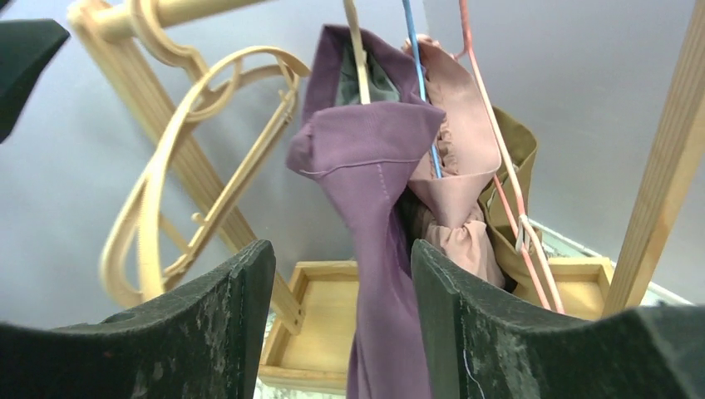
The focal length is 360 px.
viewer distance to the spot at pixel (599, 220)	607 millimetres
the spot at pixel (316, 132) depth value	221 millimetres
the spot at pixel (193, 304) depth	82 millimetres
